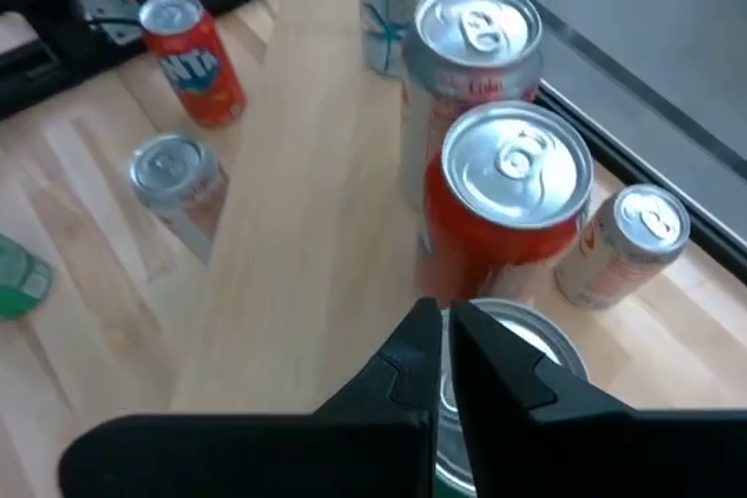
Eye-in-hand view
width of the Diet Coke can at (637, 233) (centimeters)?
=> Approximately 6.2 cm.
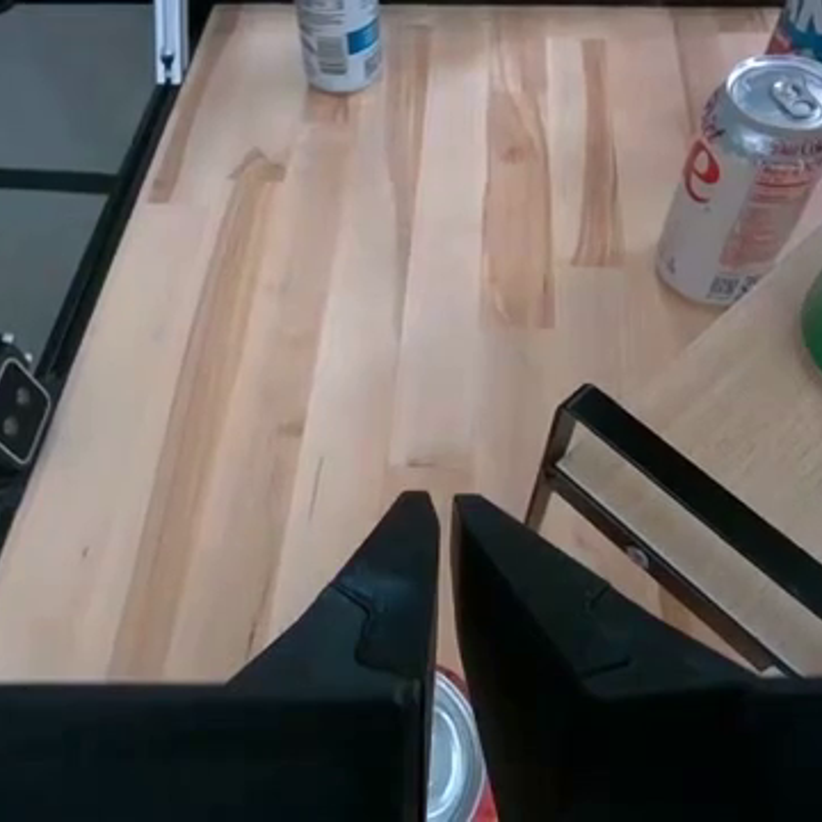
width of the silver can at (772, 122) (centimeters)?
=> Approximately 6.1 cm.
